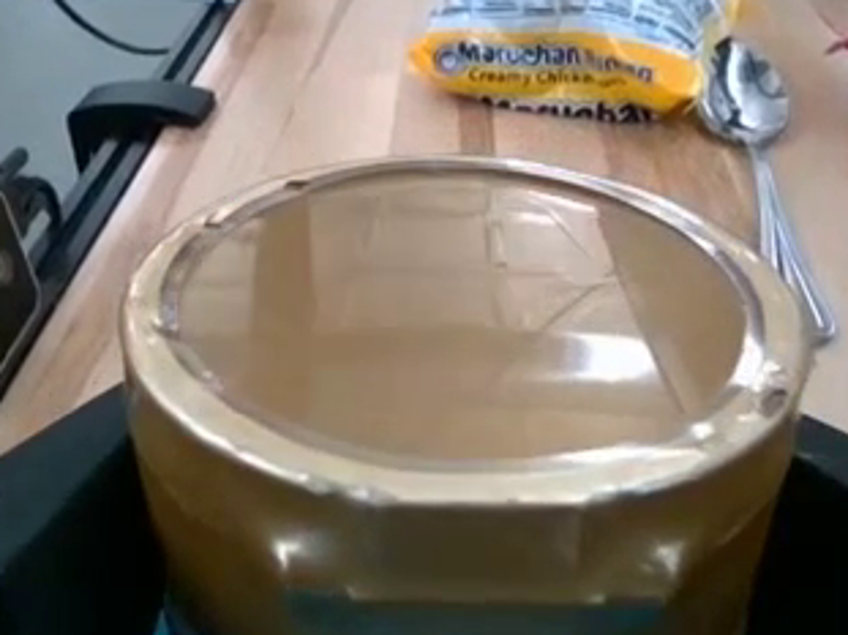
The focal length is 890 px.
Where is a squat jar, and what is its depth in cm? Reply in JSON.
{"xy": [456, 429], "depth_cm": 7.8}
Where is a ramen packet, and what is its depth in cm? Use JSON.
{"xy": [590, 39], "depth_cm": 37.0}
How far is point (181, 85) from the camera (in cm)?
40.1
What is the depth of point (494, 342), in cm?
8.8
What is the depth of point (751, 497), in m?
0.067
